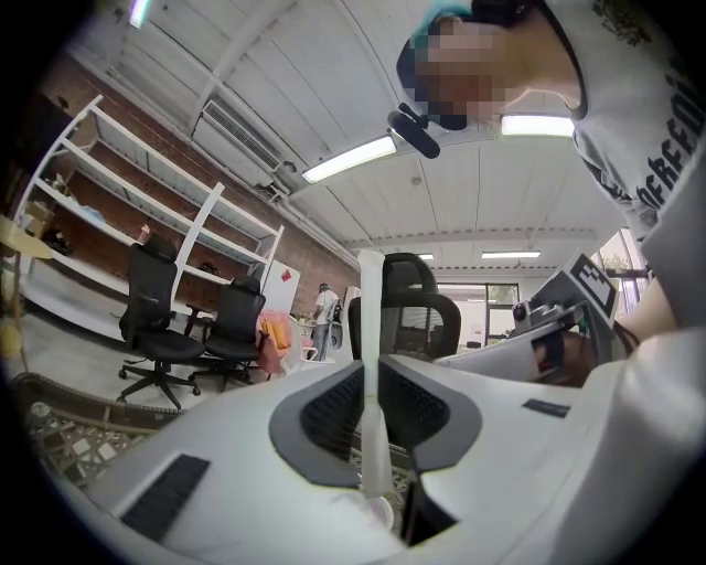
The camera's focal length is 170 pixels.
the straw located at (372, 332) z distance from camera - 11 cm
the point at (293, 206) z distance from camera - 281 cm
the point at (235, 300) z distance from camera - 134 cm
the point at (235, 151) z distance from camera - 139 cm
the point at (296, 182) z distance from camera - 224 cm
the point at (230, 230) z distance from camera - 171 cm
